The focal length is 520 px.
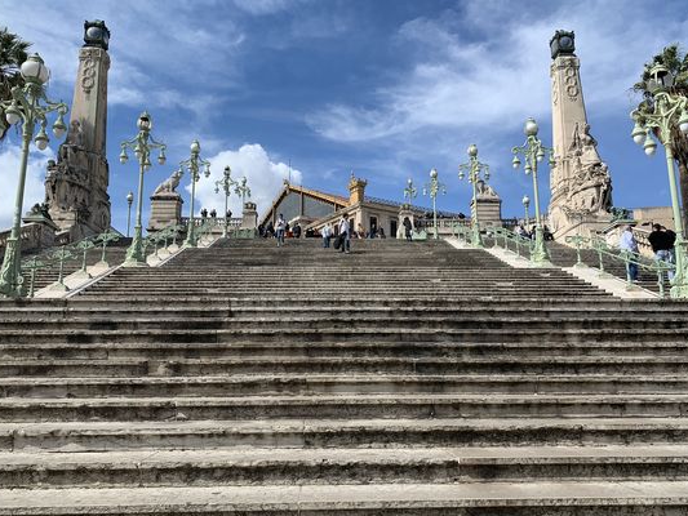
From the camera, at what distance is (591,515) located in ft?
12.7

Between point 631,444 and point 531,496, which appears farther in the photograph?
point 631,444

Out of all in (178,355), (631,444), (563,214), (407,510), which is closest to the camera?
(407,510)

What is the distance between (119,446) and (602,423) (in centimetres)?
488

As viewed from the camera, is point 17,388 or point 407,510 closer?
point 407,510

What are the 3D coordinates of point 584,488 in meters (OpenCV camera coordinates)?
(2.00, 1.92, 4.29)

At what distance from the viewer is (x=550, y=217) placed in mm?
33725

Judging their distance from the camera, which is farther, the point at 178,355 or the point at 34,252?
the point at 34,252

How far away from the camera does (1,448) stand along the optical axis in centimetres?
508

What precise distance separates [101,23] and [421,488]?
130ft

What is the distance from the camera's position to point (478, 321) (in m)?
8.36

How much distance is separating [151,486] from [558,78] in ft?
123

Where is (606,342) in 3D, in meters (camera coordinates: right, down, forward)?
(3.94, 1.27, 7.76)

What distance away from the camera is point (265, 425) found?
17.9ft

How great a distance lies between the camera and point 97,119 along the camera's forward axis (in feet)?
109

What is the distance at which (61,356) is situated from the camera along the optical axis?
7.23 m

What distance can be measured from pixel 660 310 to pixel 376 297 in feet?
16.8

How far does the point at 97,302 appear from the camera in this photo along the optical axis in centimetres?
954

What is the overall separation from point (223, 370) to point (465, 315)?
4.28 m

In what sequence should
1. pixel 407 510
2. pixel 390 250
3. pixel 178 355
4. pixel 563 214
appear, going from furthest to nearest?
pixel 563 214 > pixel 390 250 > pixel 178 355 > pixel 407 510

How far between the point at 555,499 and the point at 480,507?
578mm

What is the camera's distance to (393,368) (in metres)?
6.83

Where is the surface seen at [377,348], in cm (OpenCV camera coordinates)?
(47, 128, 729)
